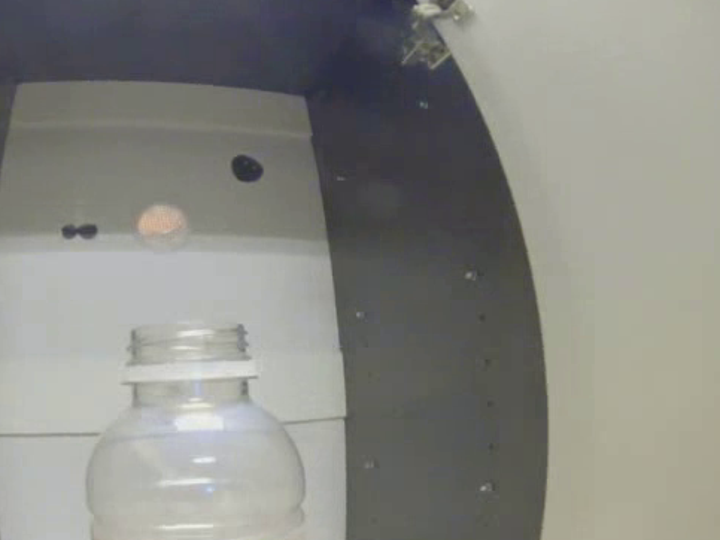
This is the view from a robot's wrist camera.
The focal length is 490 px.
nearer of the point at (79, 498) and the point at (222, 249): the point at (79, 498)
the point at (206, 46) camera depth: 453 millimeters
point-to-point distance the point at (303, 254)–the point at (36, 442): 352 millimeters
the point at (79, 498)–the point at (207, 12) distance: 542 millimeters
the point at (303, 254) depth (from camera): 523 millimeters
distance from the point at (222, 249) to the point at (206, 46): 258 millimeters
